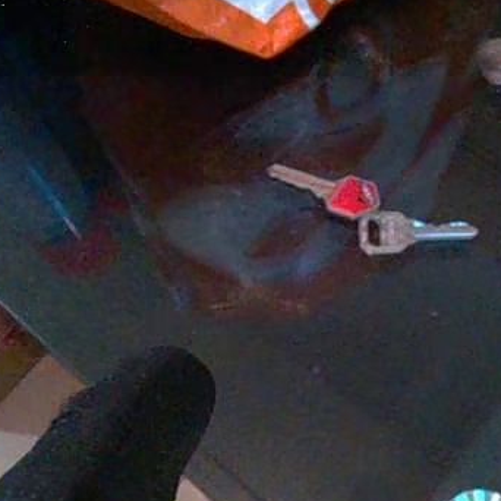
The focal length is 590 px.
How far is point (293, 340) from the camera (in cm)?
22.4
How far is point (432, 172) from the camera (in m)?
0.251
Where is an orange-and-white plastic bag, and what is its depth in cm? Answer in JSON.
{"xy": [260, 18], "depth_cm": 27.0}
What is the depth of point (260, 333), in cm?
22.5
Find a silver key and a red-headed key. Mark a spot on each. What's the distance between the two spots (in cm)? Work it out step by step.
Silver key: pixel (386, 232), depth ≈ 23.7 cm
Red-headed key: pixel (350, 195), depth ≈ 24.5 cm
Gap in the image plane ≈ 2.2 cm
Depth gap = 24.5 - 23.7 = 0.8 cm
Total distance = √(gap in the image plane² + depth gap²) = √(2.2² + 0.8²) = 2.3 cm
